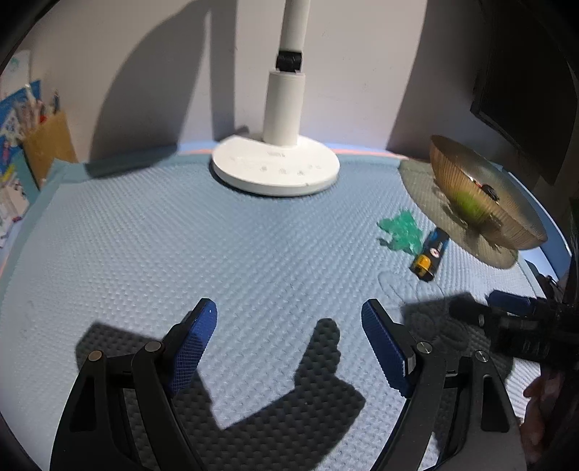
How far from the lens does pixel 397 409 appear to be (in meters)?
0.098

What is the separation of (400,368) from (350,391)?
61 millimetres

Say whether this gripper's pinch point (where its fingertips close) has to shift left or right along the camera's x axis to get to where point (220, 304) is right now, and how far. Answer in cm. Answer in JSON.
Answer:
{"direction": "left", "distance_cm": 4.4}

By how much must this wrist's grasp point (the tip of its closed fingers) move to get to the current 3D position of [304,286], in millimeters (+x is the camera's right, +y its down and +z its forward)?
(12, -3, 24)

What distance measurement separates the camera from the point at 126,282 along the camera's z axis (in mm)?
134

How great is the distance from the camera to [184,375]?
6.8 cm

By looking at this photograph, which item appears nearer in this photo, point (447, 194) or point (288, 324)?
point (288, 324)

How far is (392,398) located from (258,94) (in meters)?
0.385

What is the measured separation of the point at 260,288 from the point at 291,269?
0.028 m

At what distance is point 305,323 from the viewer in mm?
136

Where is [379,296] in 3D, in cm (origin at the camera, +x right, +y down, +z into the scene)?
(7.0, 4.2, 15.6)

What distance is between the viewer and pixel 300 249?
0.178 m

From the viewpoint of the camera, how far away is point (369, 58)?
0.817ft

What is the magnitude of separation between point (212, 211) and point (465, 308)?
22.8 centimetres

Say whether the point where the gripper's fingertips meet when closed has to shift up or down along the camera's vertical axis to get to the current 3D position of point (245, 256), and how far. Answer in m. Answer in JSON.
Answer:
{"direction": "up", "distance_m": 0.023}

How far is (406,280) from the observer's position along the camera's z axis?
0.554 ft

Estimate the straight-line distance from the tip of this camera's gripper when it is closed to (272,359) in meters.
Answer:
0.038

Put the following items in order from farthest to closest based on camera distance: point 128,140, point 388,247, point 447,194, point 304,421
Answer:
point 128,140 > point 447,194 > point 388,247 > point 304,421

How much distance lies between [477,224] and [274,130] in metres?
0.297

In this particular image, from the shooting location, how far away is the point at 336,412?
0.098m

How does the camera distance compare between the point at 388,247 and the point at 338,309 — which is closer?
the point at 338,309

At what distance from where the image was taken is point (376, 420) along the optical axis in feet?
0.307

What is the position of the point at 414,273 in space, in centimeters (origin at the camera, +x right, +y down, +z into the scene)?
(11.4, 2.9, 17.5)

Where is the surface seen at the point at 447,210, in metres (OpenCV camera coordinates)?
(0.232, -0.045, 0.261)

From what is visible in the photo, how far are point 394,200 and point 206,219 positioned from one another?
0.216m

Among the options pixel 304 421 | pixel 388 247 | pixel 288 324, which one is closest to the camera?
pixel 304 421

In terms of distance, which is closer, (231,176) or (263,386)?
(263,386)
